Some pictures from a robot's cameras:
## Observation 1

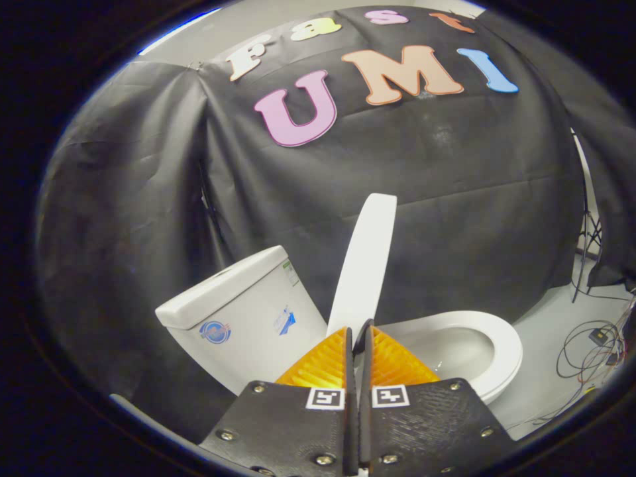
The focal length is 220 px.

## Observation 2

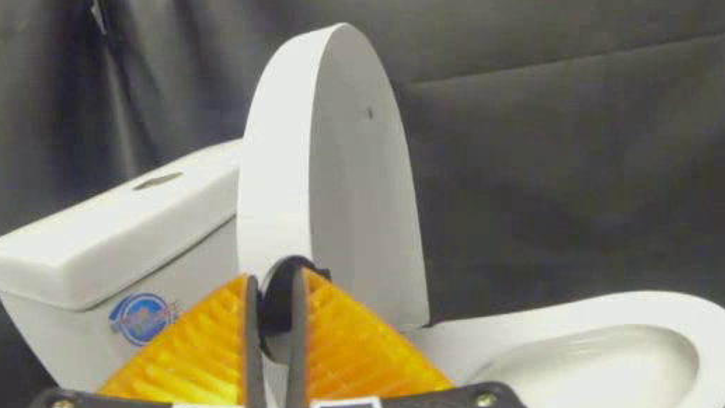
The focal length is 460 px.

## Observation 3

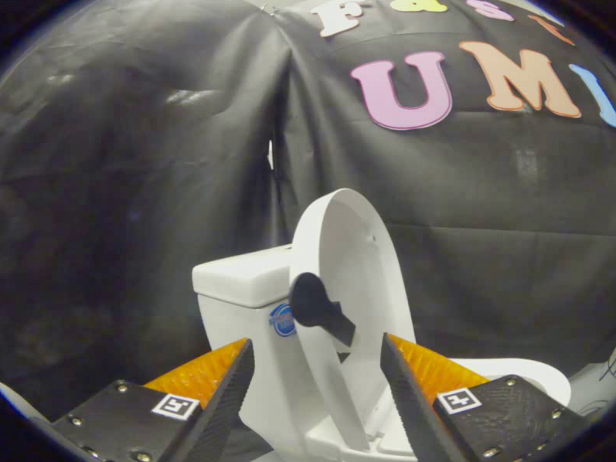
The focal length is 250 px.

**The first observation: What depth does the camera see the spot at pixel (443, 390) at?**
Roughly 2.1in from the viewpoint.

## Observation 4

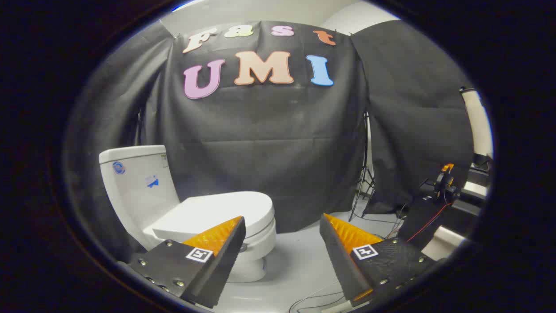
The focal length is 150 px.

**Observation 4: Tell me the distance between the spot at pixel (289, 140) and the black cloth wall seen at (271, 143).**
Around 4.1in, point to point.

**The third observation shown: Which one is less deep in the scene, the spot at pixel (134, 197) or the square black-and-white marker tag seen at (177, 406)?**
Should be the square black-and-white marker tag seen at (177, 406).

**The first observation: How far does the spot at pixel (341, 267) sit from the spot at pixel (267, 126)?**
About 28.0in apart.

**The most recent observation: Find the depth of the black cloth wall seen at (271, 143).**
It's about 32.4in away.

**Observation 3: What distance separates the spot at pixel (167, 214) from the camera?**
Roughly 20.8in.

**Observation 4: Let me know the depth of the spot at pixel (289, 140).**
The camera is 32.5in from the spot at pixel (289, 140).

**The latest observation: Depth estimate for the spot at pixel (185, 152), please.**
31.4in or so.

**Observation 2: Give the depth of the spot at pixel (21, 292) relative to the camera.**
I'd estimate 9.3in.

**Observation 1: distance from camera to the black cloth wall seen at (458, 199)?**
Somewhere near 22.4in.

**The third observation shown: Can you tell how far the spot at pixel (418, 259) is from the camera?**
Around 27.6in.

